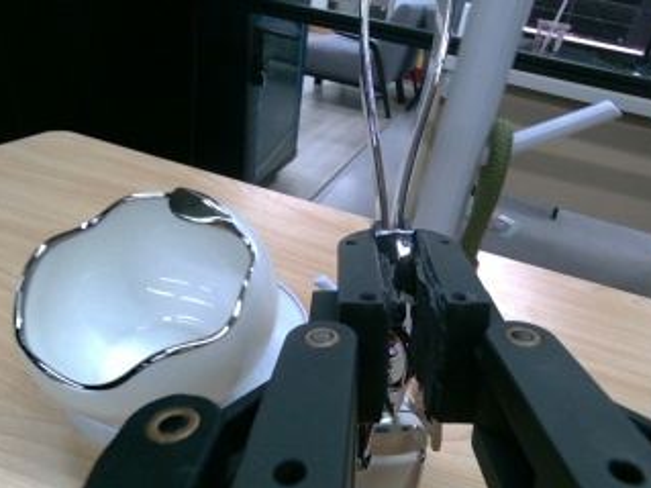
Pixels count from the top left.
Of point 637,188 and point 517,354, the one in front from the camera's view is point 517,354.
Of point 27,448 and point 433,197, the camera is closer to point 433,197.
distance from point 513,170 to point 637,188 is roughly 391 millimetres
